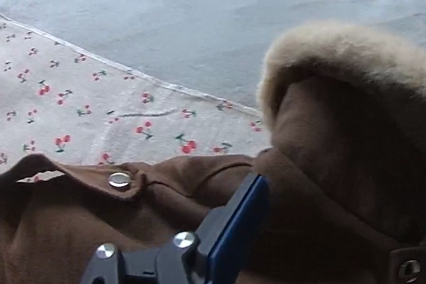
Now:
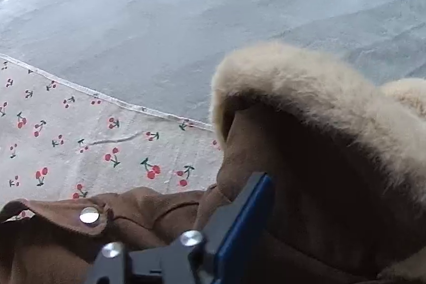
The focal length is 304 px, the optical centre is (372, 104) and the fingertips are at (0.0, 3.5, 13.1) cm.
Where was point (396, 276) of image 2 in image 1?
out of view
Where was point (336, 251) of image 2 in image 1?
[385, 216]
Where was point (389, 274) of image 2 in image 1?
out of view
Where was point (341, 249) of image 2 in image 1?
[389, 213]
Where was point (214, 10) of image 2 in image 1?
[248, 8]
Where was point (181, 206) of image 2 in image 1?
[233, 166]
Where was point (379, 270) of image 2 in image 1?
[421, 238]
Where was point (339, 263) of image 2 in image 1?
[387, 229]
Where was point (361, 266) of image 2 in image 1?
[406, 232]
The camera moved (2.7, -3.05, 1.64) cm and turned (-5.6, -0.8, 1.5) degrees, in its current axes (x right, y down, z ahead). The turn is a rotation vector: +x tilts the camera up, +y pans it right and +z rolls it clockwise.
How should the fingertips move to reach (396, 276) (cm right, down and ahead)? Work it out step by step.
In image 1: out of view, so can't triangulate
Estimated depth ≈ 14.1 cm
Right of the camera ≈ 1.3 cm
Down from the camera ≈ 9.1 cm
Offset = (right, down, depth) − fingertips = (1.3, 9.1, 14.1) − (0.0, 3.5, 13.1) = (1.3, 5.6, 1.0) cm
If I closed now, would that point be between the fingertips? no
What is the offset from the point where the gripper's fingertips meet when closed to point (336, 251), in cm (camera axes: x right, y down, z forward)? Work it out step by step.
In image 1: (385, 216)
Lens distortion: too large to triangulate
Estimated depth ≈ 13.6 cm
Right of the camera ≈ -1.8 cm
Down from the camera ≈ 7.2 cm
Offset = (right, down, depth) − fingertips = (-1.8, 7.2, 13.6) − (0.0, 3.5, 13.1) = (-1.8, 3.7, 0.5) cm
If I closed now, would that point be between the fingertips? no
